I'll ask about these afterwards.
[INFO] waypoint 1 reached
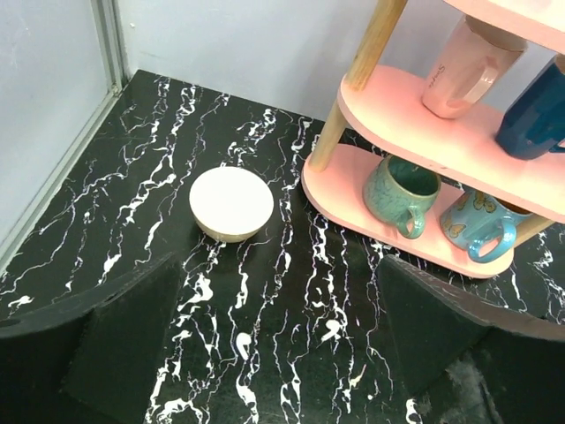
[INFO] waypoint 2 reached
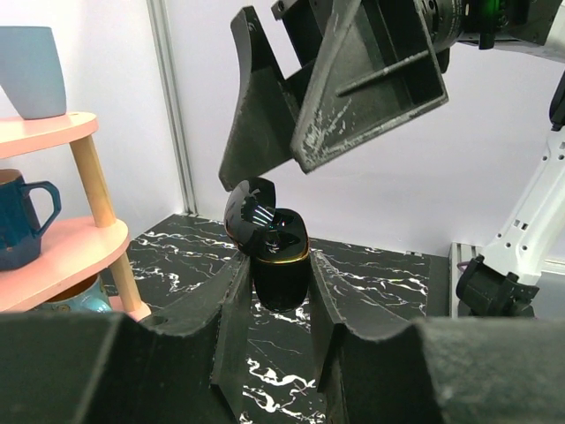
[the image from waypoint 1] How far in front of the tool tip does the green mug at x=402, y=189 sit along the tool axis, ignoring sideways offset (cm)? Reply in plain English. Estimated 26.6 centimetres.
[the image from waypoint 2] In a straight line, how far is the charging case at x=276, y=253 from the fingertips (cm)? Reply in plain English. approx 2.3 centimetres
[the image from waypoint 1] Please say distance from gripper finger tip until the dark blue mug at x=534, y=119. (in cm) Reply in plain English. I estimate 42.6 centimetres.
